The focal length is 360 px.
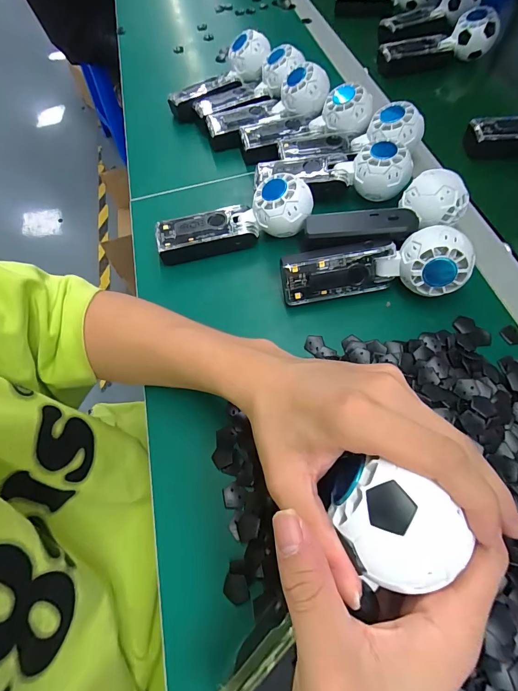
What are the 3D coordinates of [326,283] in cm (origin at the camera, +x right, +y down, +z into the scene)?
(6.4, -6.0, 33.2)

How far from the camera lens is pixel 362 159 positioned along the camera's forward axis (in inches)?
14.58

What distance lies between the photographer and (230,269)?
397 millimetres

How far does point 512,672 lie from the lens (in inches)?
8.75

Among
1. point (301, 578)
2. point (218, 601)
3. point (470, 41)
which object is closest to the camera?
point (301, 578)

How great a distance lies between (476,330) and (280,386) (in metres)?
0.226

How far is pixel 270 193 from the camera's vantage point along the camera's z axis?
358 mm

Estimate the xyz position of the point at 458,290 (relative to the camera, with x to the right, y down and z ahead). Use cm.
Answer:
(18.7, -5.3, 33.1)

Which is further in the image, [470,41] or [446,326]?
[470,41]

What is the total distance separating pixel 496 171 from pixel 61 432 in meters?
0.572

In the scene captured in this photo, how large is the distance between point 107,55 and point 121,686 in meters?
1.683

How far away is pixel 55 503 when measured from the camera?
306 mm

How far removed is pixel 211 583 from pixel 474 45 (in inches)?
29.37

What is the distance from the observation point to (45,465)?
274mm

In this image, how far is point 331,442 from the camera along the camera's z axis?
17.1 centimetres

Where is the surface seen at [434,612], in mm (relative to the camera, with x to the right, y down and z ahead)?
(71, 106, 151)

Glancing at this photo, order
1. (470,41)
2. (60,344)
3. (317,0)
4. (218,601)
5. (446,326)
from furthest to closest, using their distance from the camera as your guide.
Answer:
(317,0) → (470,41) → (446,326) → (60,344) → (218,601)

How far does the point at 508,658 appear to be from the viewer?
0.730 ft

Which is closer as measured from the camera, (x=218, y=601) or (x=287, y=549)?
(x=287, y=549)

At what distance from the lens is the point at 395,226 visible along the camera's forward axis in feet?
1.100

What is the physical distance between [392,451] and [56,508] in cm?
28.9

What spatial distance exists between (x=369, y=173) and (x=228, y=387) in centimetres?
28.8
